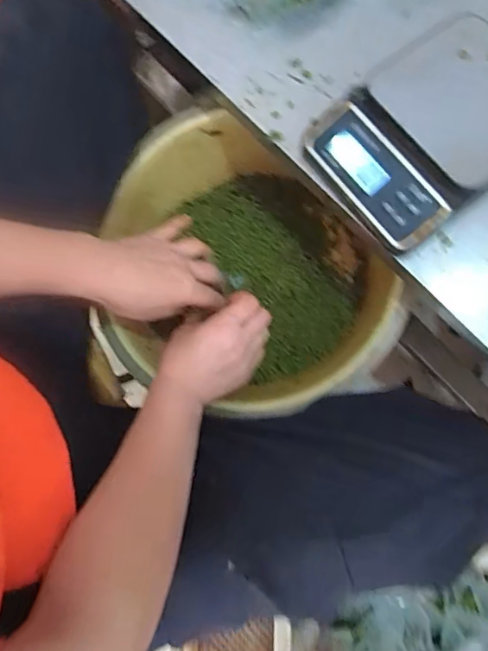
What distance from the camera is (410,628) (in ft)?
1.89

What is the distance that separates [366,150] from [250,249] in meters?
0.24

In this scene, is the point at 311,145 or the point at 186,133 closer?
the point at 311,145

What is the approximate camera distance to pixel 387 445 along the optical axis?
0.41 meters

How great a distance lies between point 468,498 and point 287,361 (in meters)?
0.30

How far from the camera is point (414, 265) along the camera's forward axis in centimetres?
44.7

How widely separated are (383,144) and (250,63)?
17.2 cm

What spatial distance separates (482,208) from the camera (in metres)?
0.45

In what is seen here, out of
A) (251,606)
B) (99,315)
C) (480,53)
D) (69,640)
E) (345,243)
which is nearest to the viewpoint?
(69,640)

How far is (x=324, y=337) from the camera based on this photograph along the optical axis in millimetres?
642

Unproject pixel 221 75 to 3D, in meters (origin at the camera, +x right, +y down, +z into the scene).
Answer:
(-0.022, -0.261, 0.503)

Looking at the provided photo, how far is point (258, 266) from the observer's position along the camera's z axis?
64.1 cm

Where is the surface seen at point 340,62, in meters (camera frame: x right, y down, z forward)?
(0.099, -0.270, 0.483)

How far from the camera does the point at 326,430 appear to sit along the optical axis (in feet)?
1.44

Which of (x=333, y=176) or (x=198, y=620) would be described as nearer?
(x=198, y=620)

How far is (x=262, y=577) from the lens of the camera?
1.268ft

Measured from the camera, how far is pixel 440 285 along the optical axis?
1.449 feet

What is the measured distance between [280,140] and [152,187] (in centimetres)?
20.8

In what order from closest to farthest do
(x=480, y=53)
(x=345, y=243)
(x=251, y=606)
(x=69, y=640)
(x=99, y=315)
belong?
1. (x=69, y=640)
2. (x=251, y=606)
3. (x=480, y=53)
4. (x=99, y=315)
5. (x=345, y=243)

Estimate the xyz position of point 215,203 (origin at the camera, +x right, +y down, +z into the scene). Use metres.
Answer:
(-0.038, -0.171, 0.683)

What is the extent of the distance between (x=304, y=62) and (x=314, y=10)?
0.06 metres

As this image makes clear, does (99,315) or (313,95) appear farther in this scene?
(99,315)

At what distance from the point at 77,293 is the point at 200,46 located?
0.967 ft
